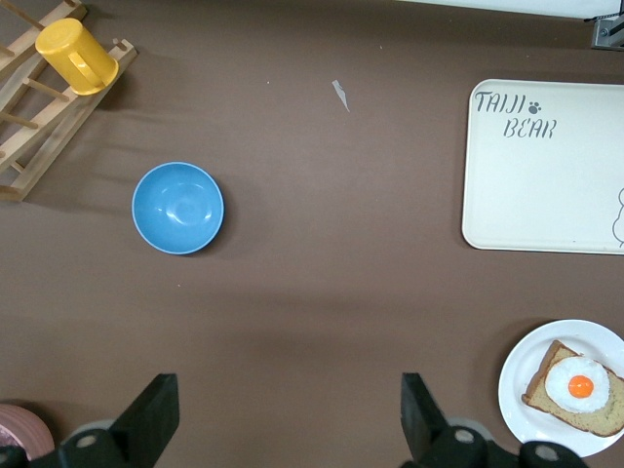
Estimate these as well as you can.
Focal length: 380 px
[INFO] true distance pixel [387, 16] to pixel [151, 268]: 54.7 cm
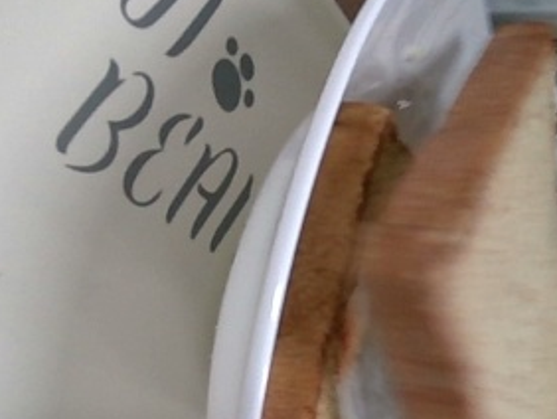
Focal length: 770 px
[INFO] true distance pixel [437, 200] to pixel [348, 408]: 5.6 cm
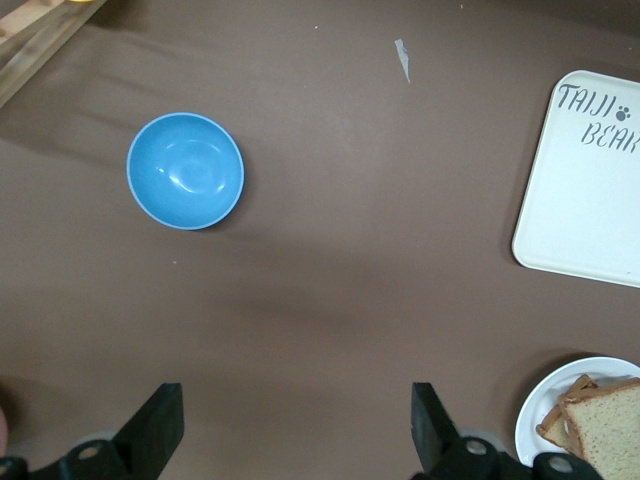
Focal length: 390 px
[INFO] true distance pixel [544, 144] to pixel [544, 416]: 40.2 cm
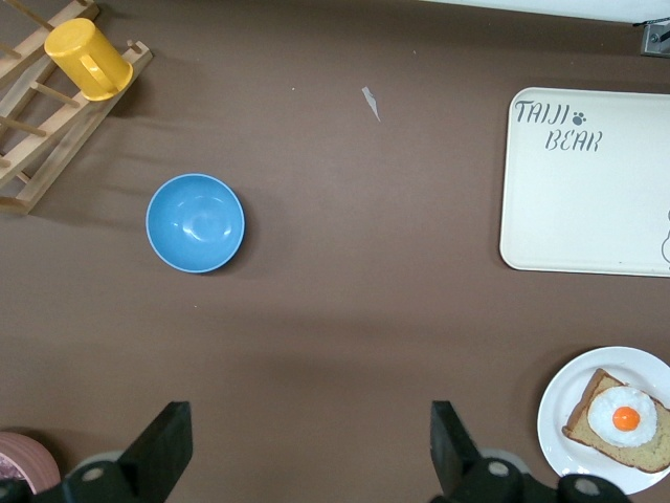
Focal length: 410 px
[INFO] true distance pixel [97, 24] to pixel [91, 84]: 15.4 cm
